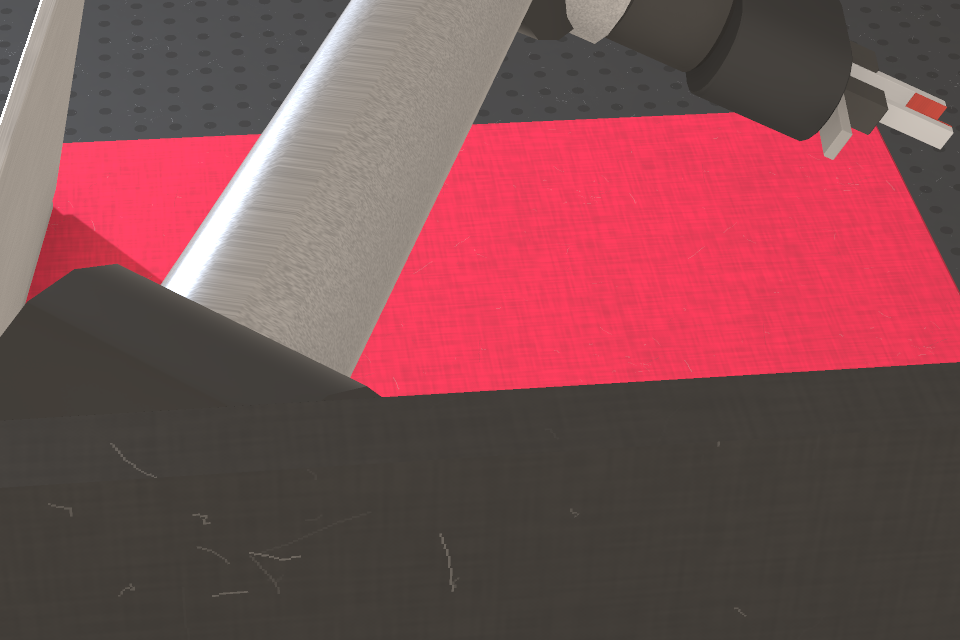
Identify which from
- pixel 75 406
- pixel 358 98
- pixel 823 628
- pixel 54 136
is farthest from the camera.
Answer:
pixel 54 136

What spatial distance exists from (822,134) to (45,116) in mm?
383

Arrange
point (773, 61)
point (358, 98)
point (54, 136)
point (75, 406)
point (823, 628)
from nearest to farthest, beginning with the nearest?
1. point (823, 628)
2. point (75, 406)
3. point (358, 98)
4. point (773, 61)
5. point (54, 136)

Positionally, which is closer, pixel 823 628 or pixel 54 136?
pixel 823 628

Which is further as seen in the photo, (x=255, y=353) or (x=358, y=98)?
(x=358, y=98)

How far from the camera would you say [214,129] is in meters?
2.530

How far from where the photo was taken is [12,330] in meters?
0.661

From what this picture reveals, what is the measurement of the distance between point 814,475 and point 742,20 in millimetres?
648

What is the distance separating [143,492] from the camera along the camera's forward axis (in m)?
0.440

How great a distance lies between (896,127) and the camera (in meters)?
1.145

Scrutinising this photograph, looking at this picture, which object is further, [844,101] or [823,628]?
[844,101]

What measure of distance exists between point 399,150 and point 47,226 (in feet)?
1.753

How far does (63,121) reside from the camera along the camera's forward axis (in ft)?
4.161

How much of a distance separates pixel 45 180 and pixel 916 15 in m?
1.768

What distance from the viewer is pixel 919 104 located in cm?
116.3

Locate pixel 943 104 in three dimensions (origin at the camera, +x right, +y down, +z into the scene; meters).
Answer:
(0.238, -0.110, 1.165)

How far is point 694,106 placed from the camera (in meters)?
2.602

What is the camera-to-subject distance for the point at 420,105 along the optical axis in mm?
845

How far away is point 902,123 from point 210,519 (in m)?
0.758

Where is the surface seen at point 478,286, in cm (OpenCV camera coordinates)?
(-0.1, -1.9, 127.3)

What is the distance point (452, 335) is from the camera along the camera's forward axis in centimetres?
123.7

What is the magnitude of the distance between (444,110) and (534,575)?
41.4cm

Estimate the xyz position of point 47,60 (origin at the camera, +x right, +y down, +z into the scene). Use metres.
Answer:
(-0.204, -0.122, 1.070)
